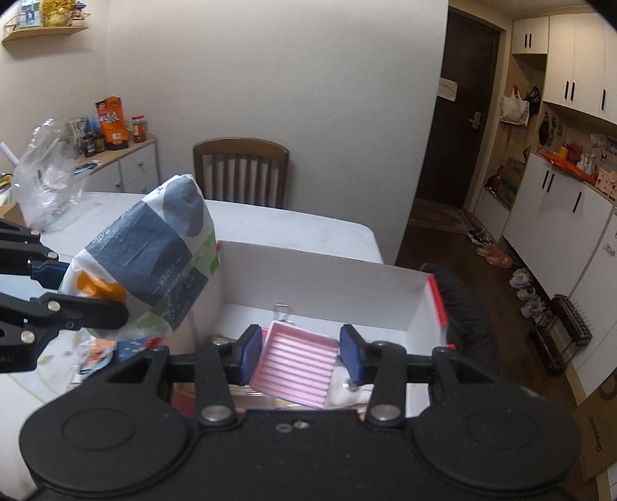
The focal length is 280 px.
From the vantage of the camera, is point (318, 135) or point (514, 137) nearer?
point (318, 135)

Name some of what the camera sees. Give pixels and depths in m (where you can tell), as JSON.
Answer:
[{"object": "box", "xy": [319, 281], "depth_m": 0.372}, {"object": "binder clip", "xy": [283, 311], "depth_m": 0.411}, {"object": "pink ribbed tray", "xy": [294, 367], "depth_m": 0.143}, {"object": "wooden chair", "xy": [241, 171], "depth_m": 1.289}, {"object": "crumpled clear plastic bag", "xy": [46, 173]}]

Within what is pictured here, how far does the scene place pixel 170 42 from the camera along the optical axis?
0.93 m

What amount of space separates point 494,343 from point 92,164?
52.86 inches

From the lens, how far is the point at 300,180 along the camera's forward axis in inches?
51.11

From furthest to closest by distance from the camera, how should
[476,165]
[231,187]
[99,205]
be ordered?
[476,165] → [231,187] → [99,205]

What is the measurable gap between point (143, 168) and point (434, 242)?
213.9 cm

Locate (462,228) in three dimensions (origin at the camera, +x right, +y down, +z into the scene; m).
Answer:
(1.559, -0.337, 2.463)

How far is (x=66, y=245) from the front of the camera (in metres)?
0.49

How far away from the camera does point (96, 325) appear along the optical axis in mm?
124

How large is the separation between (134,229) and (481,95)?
3.20 metres

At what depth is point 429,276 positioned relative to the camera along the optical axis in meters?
0.34

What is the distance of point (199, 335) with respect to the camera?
12.94 inches

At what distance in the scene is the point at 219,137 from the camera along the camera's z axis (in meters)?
1.21

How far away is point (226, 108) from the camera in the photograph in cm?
112.8

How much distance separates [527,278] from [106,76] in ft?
9.98

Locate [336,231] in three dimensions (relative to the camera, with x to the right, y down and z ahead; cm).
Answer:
(7.5, -7.0, 62.7)

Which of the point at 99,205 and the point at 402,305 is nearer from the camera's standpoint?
the point at 402,305
